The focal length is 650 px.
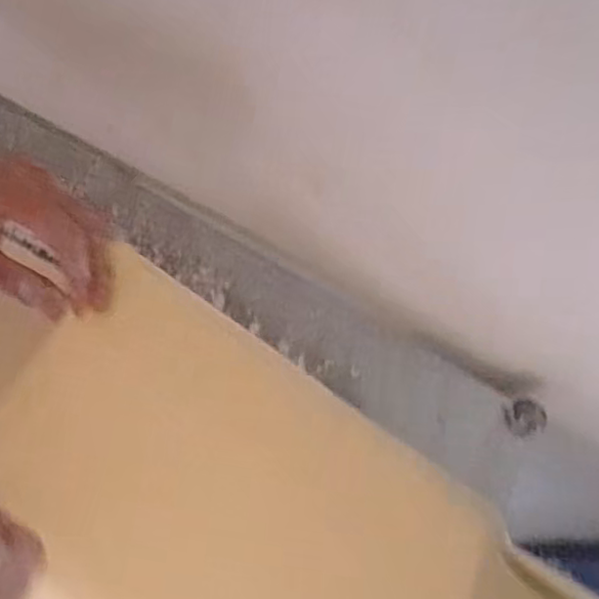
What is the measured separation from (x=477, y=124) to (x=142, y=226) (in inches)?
10.53

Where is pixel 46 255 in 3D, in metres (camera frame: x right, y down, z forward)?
(-0.141, -0.025, 0.342)

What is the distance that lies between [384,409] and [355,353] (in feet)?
0.155

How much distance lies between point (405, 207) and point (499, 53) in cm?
14.1

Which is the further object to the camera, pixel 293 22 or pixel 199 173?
pixel 199 173

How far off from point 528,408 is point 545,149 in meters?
0.193

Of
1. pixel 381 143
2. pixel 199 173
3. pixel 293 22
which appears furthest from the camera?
pixel 199 173

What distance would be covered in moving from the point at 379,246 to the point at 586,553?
0.420 meters

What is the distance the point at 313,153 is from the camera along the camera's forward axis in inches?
17.99

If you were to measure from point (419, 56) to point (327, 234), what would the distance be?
178 mm

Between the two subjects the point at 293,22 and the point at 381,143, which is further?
the point at 381,143

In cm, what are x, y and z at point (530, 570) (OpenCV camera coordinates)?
(16.5, 19.7, 55.9)

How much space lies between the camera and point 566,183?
1.535ft

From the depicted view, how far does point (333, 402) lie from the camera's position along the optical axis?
17.83 inches

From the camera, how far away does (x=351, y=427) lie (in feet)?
1.489

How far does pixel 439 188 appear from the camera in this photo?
18.93 inches

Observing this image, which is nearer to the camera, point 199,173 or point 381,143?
point 381,143

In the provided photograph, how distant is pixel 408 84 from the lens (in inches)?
15.59

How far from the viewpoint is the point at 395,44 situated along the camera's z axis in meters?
0.362

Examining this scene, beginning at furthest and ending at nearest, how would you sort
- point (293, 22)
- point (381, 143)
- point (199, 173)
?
point (199, 173) > point (381, 143) > point (293, 22)

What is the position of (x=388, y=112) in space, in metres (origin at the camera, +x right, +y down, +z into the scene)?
(0.054, -0.121, 0.420)

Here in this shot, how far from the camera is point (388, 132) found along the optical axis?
0.437 m

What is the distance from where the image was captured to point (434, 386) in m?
0.544
